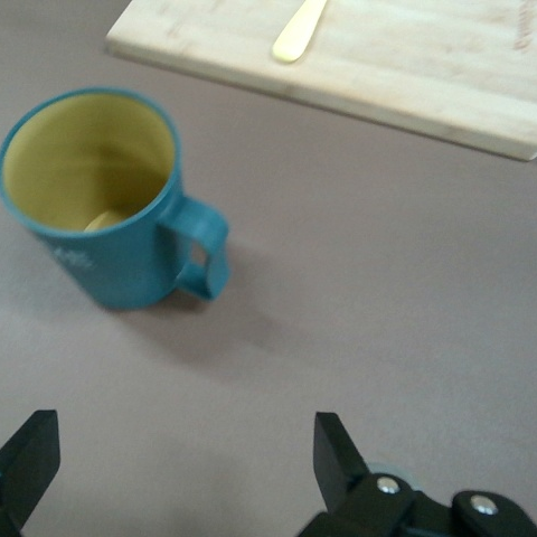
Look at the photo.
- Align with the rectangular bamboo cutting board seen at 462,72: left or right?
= right
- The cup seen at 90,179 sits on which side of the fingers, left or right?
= left
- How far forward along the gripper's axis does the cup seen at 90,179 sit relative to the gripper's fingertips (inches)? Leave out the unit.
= 4.0
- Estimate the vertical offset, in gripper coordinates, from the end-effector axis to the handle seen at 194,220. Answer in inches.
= up: 3.3
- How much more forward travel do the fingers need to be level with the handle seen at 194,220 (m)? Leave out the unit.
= 0.034
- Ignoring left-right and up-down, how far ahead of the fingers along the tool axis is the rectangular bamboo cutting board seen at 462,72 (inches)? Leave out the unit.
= 6.5
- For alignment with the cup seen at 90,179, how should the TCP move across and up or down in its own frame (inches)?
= left: 2.5, up: 4.3
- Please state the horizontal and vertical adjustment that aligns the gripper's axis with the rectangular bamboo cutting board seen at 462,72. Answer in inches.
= right: 7.5, up: 7.7
